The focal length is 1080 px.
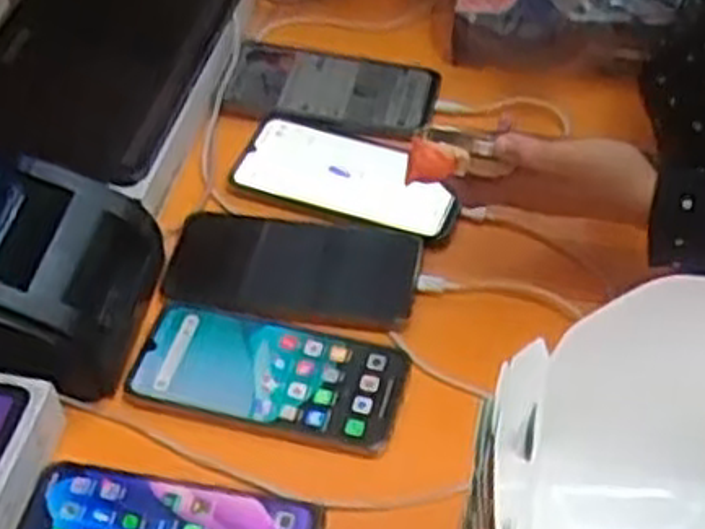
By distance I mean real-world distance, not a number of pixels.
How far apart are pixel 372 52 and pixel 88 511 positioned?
0.452 metres

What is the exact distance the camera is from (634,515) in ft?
1.463

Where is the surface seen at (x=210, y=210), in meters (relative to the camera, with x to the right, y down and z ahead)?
(-0.102, -0.039, 0.792)

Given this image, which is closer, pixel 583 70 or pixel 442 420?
pixel 442 420

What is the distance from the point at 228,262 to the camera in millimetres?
756

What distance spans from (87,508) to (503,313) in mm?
292

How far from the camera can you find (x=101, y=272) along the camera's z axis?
71.3cm

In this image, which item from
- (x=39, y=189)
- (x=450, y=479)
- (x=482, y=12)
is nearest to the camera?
(x=450, y=479)

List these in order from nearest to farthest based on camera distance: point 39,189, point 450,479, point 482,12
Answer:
point 450,479, point 39,189, point 482,12

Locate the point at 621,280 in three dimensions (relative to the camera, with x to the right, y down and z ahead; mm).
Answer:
(185, 11, 731)

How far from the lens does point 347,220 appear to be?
78.5 cm

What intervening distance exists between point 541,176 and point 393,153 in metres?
0.204

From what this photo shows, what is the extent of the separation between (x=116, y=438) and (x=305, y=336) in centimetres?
13.4

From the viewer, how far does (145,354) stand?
0.711 meters

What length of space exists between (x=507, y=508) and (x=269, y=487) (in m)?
0.222

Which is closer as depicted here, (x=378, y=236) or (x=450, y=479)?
(x=450, y=479)

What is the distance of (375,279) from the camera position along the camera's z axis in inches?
28.96

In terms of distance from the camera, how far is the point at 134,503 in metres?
0.636

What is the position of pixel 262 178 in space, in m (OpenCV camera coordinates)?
(-0.065, -0.063, 0.804)

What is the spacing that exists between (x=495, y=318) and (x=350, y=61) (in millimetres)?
284

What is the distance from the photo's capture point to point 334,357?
70.0 cm

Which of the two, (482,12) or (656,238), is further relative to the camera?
(482,12)

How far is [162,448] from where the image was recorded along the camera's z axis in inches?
26.32
